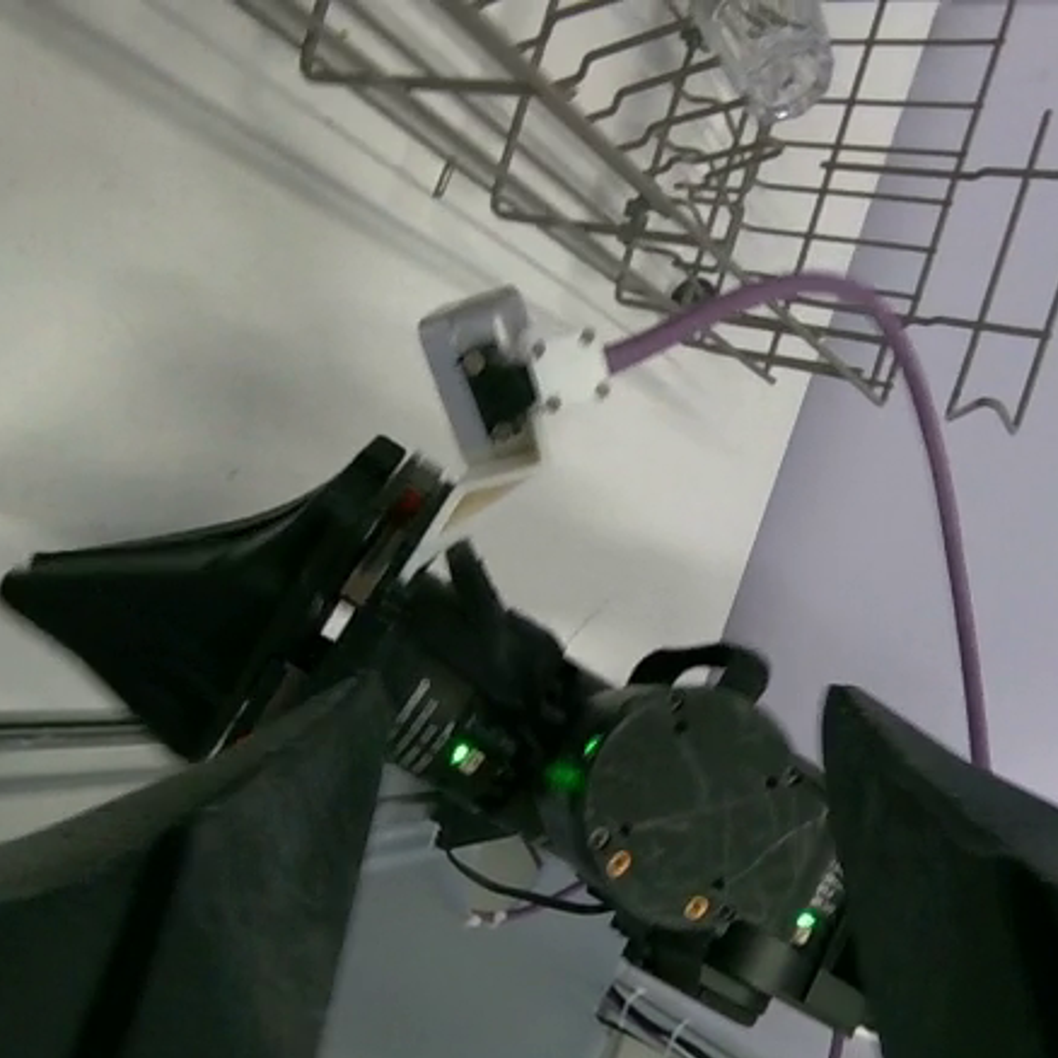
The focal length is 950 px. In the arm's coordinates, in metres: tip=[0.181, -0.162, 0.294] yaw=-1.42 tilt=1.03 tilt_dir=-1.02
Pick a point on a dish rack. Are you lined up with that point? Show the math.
Dish rack: at (549, 85)
Going straight down, the gripper lands: left of the picture
Offset right in the picture ≈ 0.142 m
Offset up in the picture ≈ 0.076 m
Picture right, in the arm's axes = (cos(yaw), sin(yaw)) = (cos(-1.42), sin(-1.42)) = (0.150, -0.989)
Picture up, in the arm's axes = (-sin(yaw), cos(yaw)) = (0.989, 0.150)
Move = offset right × picture right + offset up × picture up = 0.142 × (0.150, -0.989) + 0.076 × (0.989, 0.150) = (0.096, -0.129) m
New position = tip + move = (0.181, -0.162) + (0.096, -0.129) = (0.277, -0.291) m
Distance to move = √(0.096² + (-0.129)²) = 0.161 m
Lined up (within 0.02 m)? 0.161 ≥ 0.02, so no
